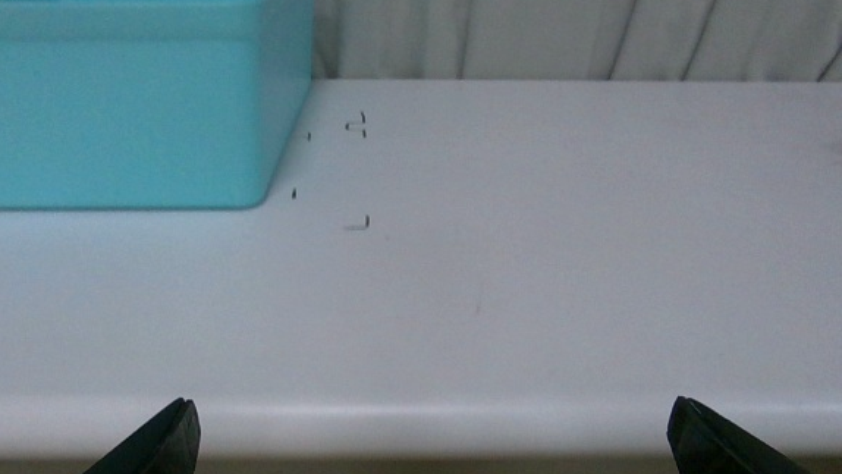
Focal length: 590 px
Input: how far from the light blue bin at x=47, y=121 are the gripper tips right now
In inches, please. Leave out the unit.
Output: 13
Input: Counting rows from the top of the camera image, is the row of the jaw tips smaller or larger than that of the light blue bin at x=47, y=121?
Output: larger
